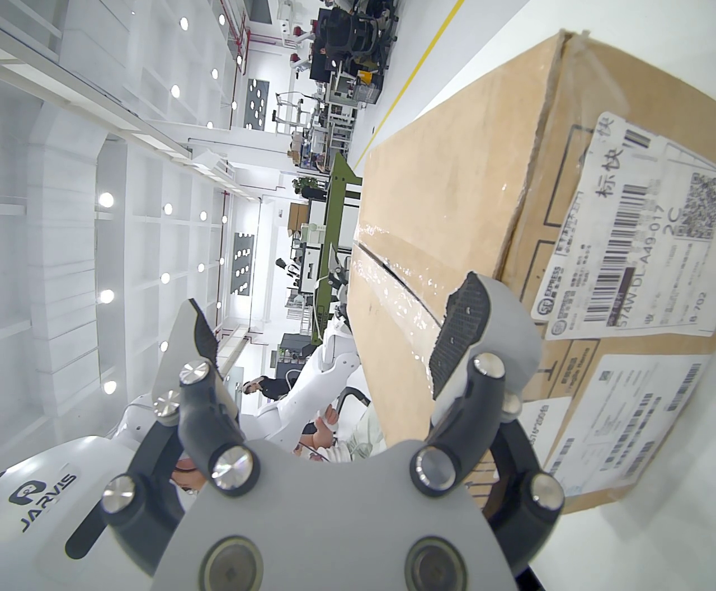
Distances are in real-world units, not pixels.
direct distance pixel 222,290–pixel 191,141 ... 333.0 cm
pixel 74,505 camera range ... 24.5 cm
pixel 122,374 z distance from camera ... 432.6 cm
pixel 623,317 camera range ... 10.4 cm
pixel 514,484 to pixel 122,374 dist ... 594.8 cm
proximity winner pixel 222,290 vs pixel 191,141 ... pixel 191,141
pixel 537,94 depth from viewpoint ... 8.5 cm
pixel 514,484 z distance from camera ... 6.6 cm
